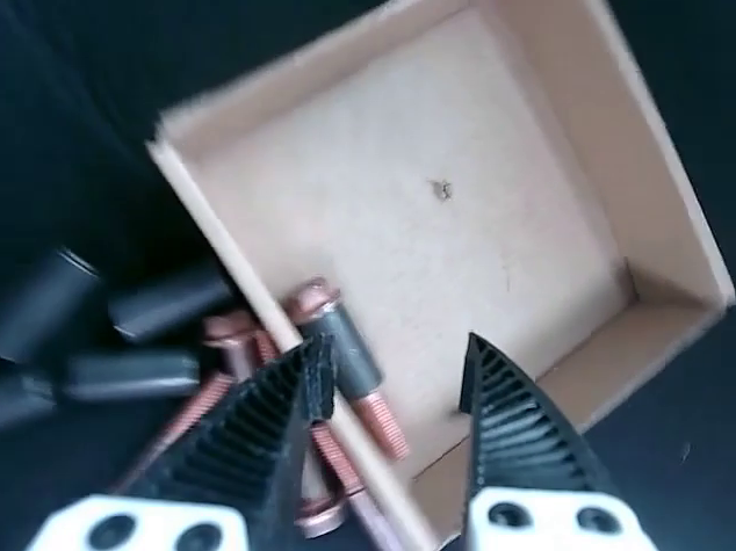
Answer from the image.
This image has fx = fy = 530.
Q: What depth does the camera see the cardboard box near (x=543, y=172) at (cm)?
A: 23.8 centimetres
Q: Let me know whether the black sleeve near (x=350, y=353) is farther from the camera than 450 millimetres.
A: no
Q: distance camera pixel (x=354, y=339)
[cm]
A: 20.0 centimetres
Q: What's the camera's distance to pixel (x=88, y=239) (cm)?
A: 18.2 centimetres
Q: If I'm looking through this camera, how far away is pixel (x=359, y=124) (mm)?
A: 209 millimetres
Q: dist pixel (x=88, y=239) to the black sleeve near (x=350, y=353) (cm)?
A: 10.0 centimetres
